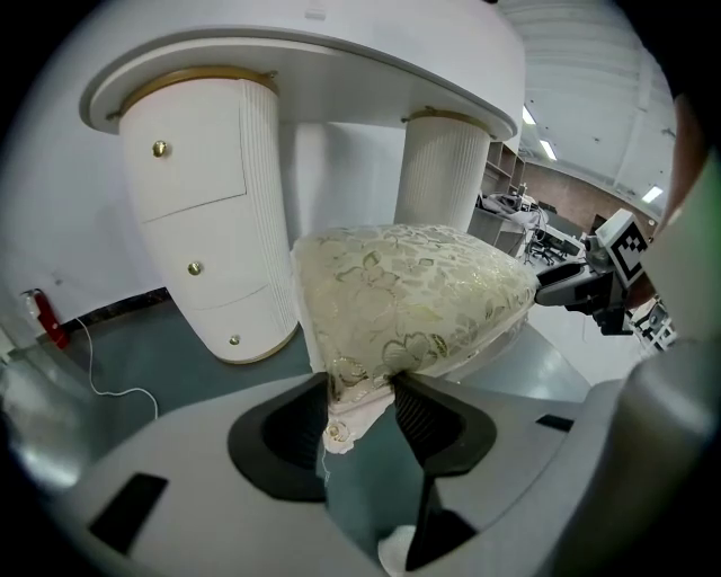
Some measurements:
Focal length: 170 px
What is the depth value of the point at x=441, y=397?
About 3 inches.

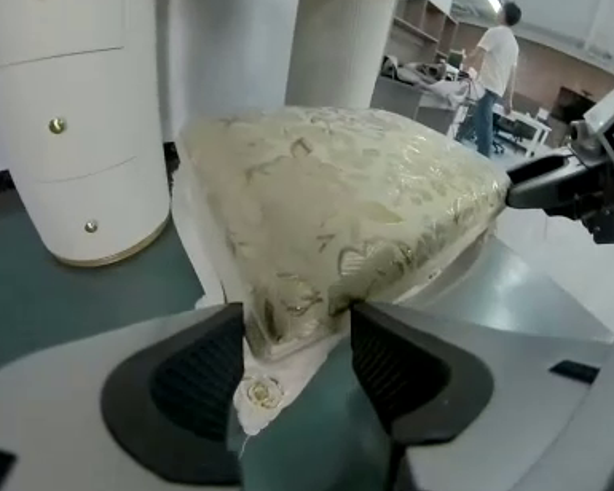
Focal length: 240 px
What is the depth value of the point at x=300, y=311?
About 4 inches.

